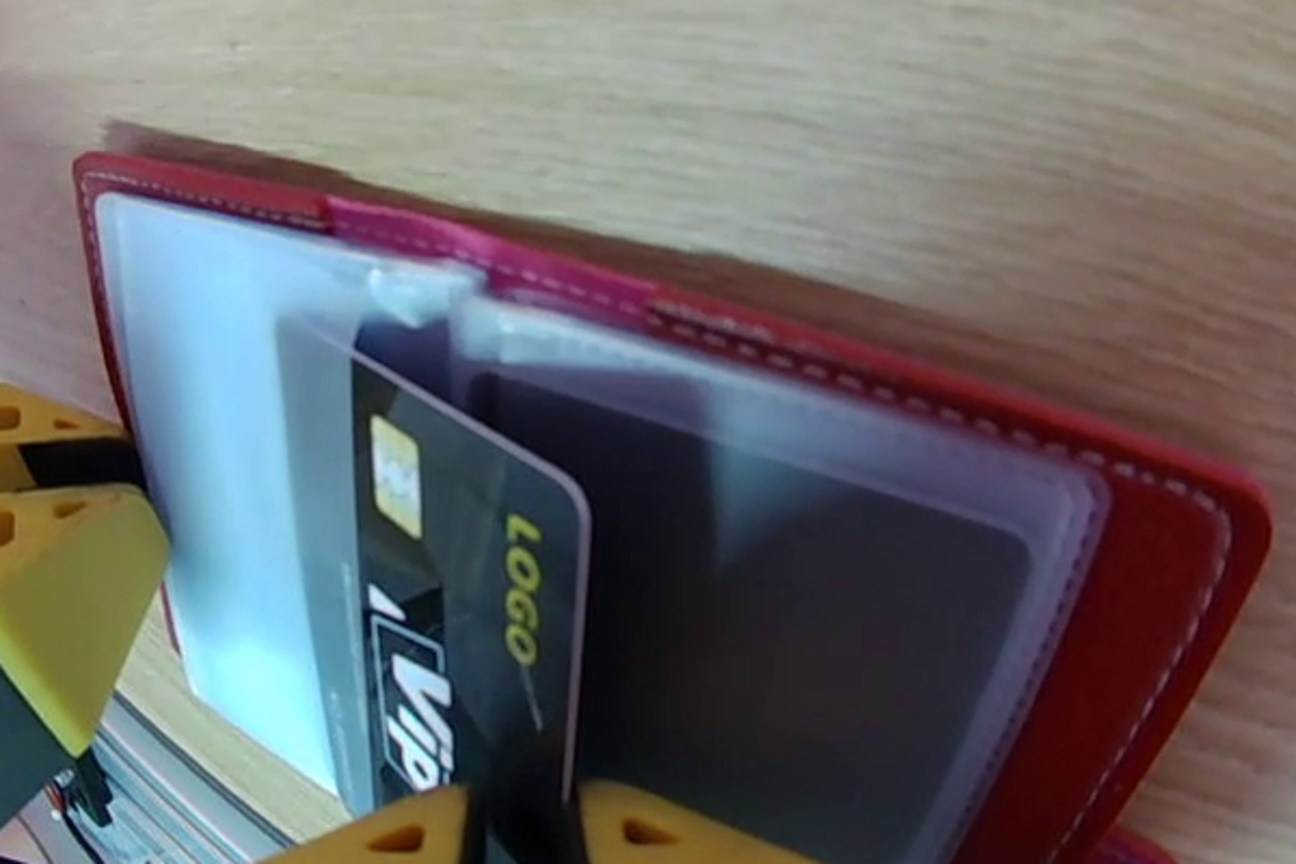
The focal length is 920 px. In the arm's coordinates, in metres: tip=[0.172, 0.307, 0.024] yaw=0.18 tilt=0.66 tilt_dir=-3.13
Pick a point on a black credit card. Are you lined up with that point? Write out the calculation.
Black credit card: at (471, 621)
Going straight down, the gripper lands at: (535, 818)
Gap right in the picture ≈ -0.011 m
Gap up in the picture ≈ 0.021 m
Picture right, in the arm's axes = (cos(yaw), sin(yaw)) = (cos(0.18), sin(0.18)) = (0.984, 0.179)
Picture up, in the arm's axes = (-sin(yaw), cos(yaw)) = (-0.179, 0.984)
Move = gap right * picture right + gap up * picture up = -0.011 * (0.984, 0.179) + 0.021 * (-0.179, 0.984) = (-0.015, 0.019) m
Target = tip + move = (0.172, 0.307) + (-0.015, 0.019) = (0.157, 0.326) m
Distance to move = sqrt((-0.015)^2 + 0.019^2) = 0.024 m
Lined up (within 0.02 m)? 0.024 >= 0.02, so no
